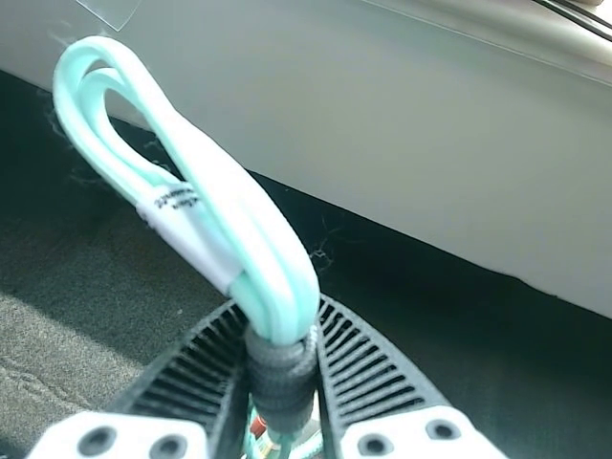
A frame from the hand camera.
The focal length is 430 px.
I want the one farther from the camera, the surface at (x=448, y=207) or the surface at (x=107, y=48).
The surface at (x=448, y=207)
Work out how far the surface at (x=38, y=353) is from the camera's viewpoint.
Around 37.4 centimetres
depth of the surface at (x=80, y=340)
Around 38.7 centimetres
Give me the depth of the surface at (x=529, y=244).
Around 40.6 centimetres
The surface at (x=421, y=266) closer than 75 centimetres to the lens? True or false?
True
